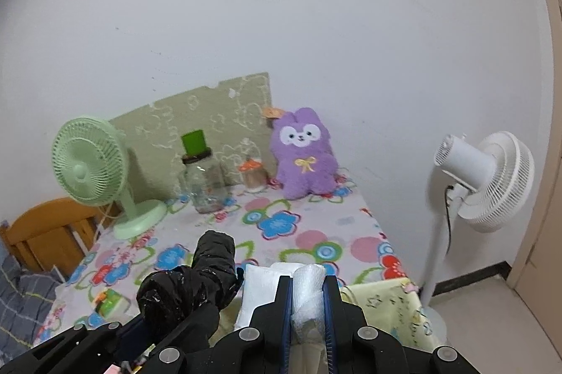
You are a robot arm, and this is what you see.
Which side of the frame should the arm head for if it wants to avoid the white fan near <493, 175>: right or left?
Left
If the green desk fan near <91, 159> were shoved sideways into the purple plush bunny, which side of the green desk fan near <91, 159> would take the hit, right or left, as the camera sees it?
Right
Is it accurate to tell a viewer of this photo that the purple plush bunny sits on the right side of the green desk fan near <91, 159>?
Yes
